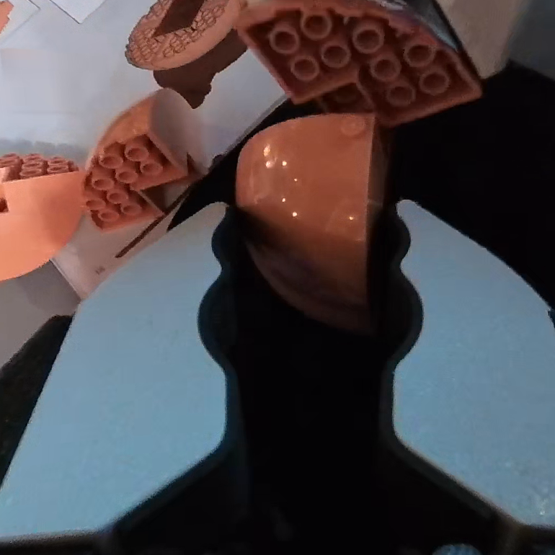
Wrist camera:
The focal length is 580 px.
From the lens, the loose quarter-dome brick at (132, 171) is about 17 centimeters away.
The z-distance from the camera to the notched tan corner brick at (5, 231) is 19 centimeters.
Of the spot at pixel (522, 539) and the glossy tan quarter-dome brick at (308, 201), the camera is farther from the glossy tan quarter-dome brick at (308, 201).
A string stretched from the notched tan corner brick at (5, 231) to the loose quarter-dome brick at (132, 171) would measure 5 centimeters.
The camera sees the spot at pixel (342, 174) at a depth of 12 centimeters.
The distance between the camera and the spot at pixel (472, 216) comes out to 14 centimeters.
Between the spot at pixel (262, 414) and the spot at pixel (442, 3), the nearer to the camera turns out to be the spot at pixel (442, 3).
